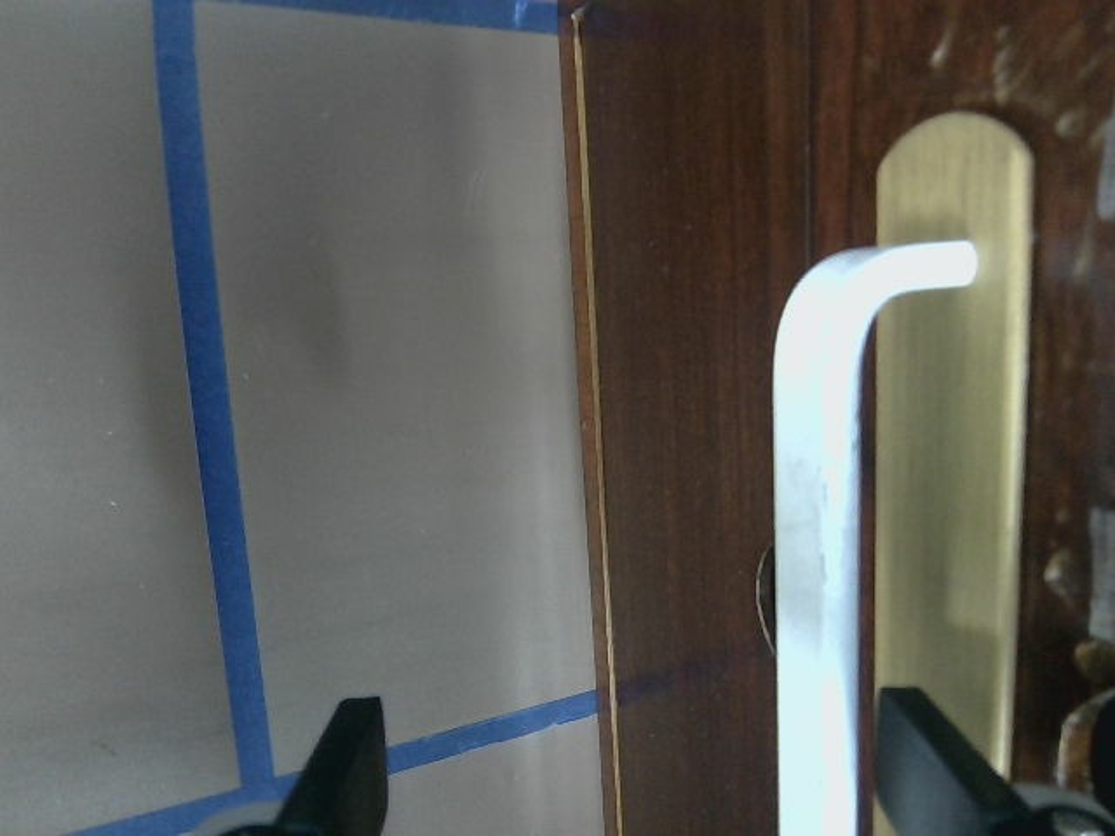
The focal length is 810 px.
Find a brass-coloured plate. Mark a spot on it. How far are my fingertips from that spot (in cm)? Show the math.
Where the fingertips would meet: pixel (624, 710), depth ≈ 16.0 cm
Brass-coloured plate: pixel (959, 175), depth ≈ 13.4 cm
Ahead = object depth − fingertip depth = 13.4 − 16.0 = -2.6 cm
Right of the fingertips ≈ 5.4 cm
Down from the fingertips ≈ -9.8 cm
Total distance = √(ahead² + right² + down²) = √((-2.6)² + 5.4² + (-9.8)²) = 11.5 cm
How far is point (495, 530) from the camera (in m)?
0.275
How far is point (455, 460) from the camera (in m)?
0.265
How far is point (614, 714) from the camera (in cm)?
29.1
